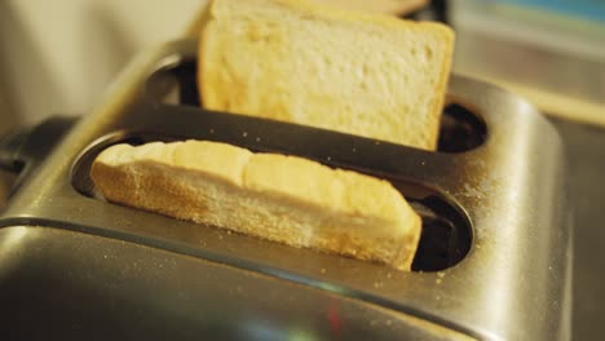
how long is the white bread slice seen at [264, 198] actually, not in the image -> 10.4 centimetres
What is the true length of the toaster slot seen at [425, 202], not its size in pixels? -> 13.8 centimetres
Camera-to-white bread slice seen at [264, 198] range? -> 28.5 centimetres
